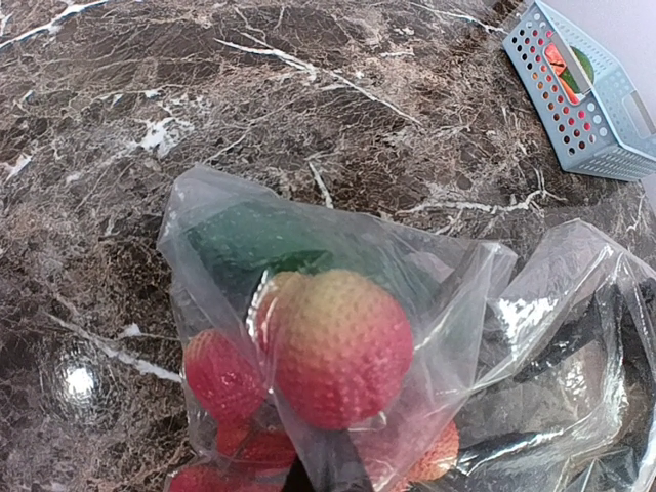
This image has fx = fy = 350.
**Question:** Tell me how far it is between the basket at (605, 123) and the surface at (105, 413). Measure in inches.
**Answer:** Approximately 17.9 inches.

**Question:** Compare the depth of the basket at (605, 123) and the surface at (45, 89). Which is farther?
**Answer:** The basket at (605, 123) is farther.

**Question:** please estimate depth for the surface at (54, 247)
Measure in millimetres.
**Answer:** Its depth is about 150 millimetres.

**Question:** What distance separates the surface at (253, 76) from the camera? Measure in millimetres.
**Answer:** It's roughly 220 millimetres from the lens.

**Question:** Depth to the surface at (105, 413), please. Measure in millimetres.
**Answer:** The surface at (105, 413) sits about 138 millimetres away.

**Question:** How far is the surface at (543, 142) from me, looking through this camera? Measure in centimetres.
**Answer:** Estimated at 32.3 centimetres.

